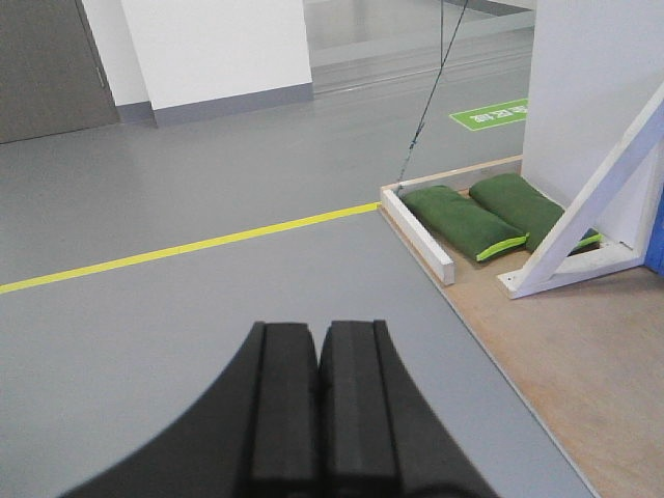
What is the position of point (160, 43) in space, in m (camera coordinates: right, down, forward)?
(-0.867, -1.005, 2.832)

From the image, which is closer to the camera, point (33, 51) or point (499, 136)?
point (499, 136)

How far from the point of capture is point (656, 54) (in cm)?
122.9

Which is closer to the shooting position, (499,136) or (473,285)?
(473,285)

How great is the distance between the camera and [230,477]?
0.258 feet

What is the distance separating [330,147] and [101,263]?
1.17m

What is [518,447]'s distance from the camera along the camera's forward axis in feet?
3.44

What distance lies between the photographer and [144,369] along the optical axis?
1370 mm

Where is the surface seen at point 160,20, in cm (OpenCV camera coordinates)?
(-85.0, -110.8, 277.9)

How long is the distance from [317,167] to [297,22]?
1083 millimetres

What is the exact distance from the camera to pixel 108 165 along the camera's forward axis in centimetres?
264.5

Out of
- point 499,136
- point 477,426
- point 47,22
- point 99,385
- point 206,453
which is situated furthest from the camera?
point 47,22

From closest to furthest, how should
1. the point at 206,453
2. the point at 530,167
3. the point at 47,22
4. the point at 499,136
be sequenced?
the point at 206,453, the point at 530,167, the point at 499,136, the point at 47,22

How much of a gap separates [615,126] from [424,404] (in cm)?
155.8

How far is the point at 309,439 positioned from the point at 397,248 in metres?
1.63

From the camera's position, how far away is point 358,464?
8.5 centimetres

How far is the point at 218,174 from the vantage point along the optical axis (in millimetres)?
2390

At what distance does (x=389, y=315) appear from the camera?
4.680ft

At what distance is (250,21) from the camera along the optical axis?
2.87 m

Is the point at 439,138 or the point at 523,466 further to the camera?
the point at 439,138

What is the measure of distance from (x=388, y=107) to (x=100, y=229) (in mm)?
1646

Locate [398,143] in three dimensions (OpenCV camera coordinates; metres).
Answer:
(0.380, -0.392, 2.435)

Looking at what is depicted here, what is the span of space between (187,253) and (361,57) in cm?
196.8
